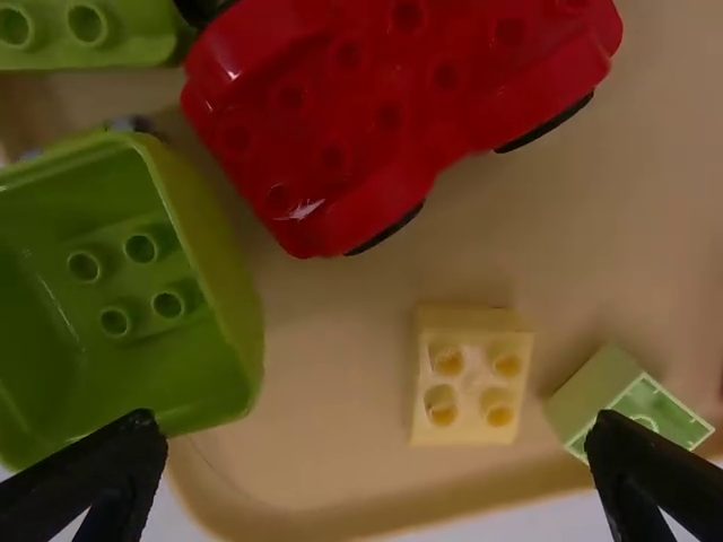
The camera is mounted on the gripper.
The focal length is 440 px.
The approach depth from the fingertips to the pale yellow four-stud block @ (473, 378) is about 0.031 metres.
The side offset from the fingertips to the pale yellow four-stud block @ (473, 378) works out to 0.029 metres to the right.
